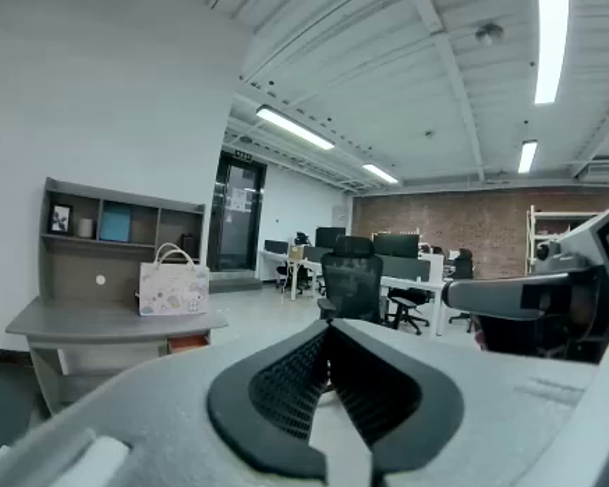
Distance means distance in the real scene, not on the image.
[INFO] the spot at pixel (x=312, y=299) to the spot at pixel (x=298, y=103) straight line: 327 cm.
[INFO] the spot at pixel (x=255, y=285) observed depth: 426 cm.
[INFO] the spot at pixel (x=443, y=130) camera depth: 238 cm.
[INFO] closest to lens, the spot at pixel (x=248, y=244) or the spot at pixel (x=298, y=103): The spot at pixel (x=298, y=103).
